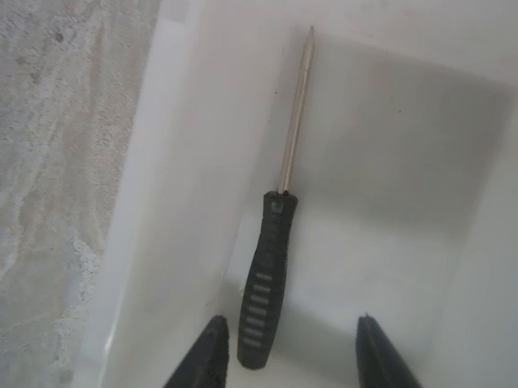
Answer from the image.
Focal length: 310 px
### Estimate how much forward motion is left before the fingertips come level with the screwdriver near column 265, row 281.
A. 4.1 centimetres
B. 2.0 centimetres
A

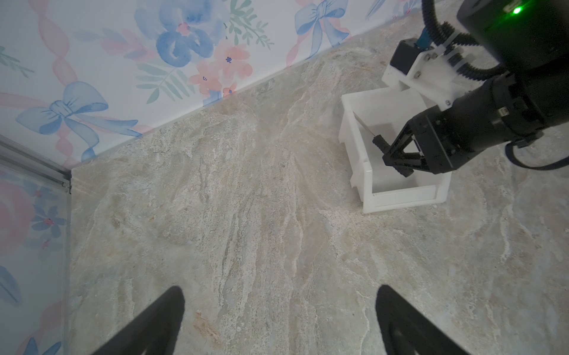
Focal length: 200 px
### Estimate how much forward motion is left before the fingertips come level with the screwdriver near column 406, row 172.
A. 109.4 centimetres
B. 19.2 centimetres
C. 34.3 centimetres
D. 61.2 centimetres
B

